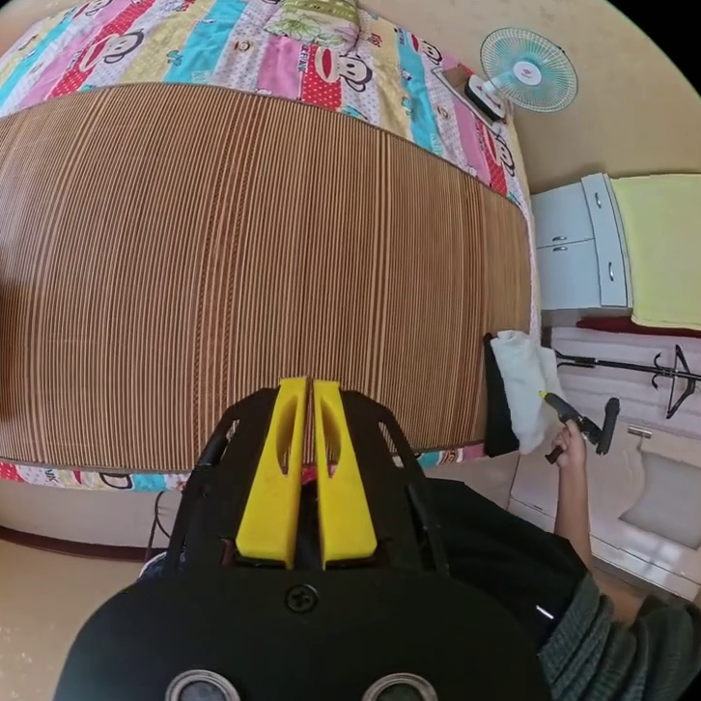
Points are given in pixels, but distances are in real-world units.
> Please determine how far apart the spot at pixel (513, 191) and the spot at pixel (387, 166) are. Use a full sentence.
Taking depth into account, the spot at pixel (513, 191) and the spot at pixel (387, 166) are 61.8 cm apart.
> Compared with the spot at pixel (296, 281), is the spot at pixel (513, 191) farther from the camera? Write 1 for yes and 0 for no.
1
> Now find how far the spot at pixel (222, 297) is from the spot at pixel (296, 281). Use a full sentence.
distance from the spot at pixel (296, 281) to the spot at pixel (222, 297) is roughly 14.7 cm
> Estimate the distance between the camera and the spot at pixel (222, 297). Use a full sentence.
Looking through the camera, the spot at pixel (222, 297) is about 46.0 cm away.
